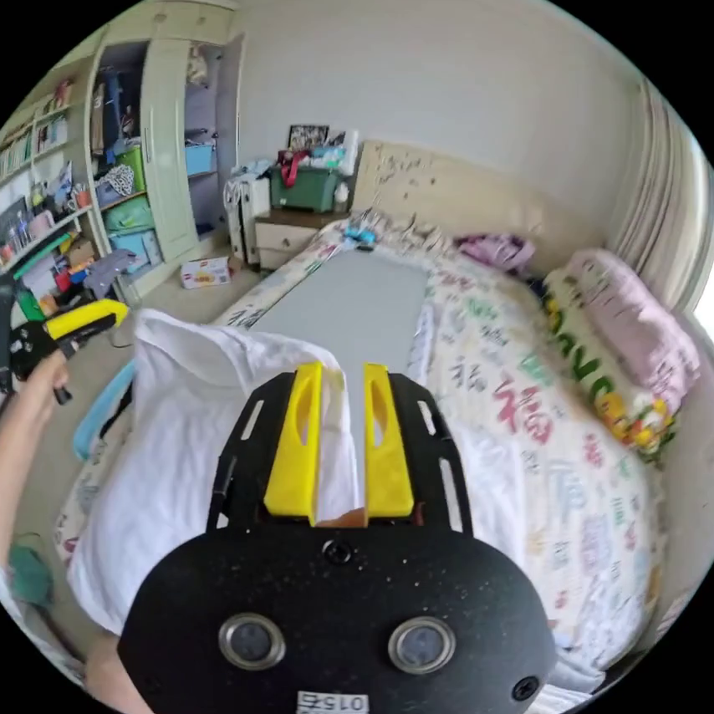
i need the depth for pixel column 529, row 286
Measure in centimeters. Roughly 129.8 centimeters.
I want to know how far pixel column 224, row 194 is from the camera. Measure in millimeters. That's 1414 millimeters.
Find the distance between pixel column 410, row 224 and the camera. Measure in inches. 57.0 inches from the camera.
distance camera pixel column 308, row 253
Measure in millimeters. 1119 millimeters or so.
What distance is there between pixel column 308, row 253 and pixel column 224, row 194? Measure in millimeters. It's about 1111 millimeters.
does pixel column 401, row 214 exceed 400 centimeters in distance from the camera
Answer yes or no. no
